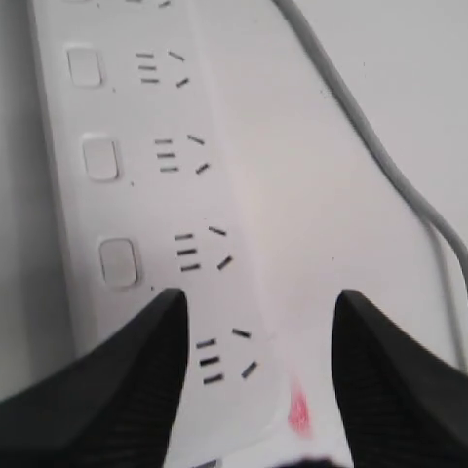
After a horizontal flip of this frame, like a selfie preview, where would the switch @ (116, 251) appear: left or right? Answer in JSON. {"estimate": "right"}
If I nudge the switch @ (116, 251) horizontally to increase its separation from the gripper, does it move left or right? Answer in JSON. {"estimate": "left"}
